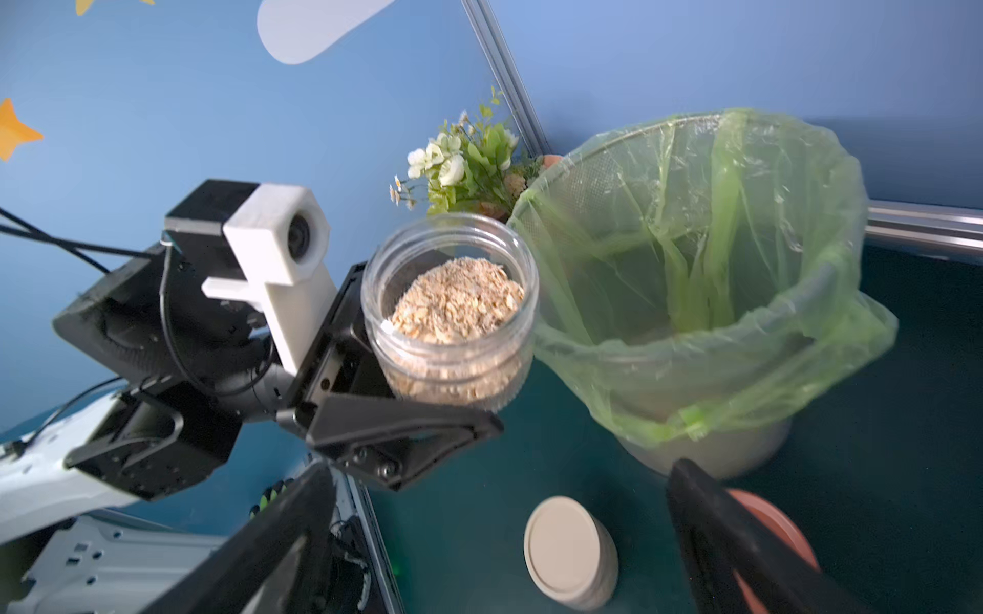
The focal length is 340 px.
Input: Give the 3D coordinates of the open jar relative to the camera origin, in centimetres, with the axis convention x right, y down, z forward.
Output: [-1.6, 3.0, 14.0]
